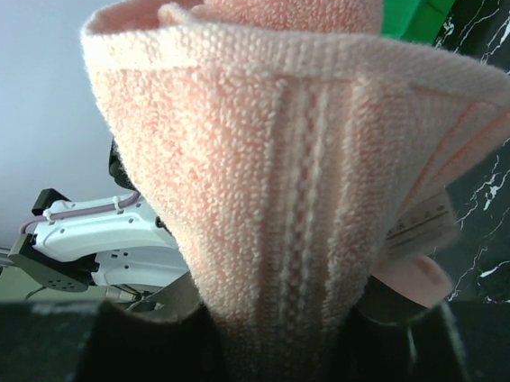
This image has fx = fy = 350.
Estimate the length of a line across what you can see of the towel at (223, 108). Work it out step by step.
True size ≈ 6.7 cm
Edges: (101, 10), (383, 238)
Size in the image = √((383 - 101)² + (238 - 10)²) = 363 px
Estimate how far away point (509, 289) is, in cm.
31.4
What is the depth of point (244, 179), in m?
0.056
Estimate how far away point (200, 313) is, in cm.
6.6
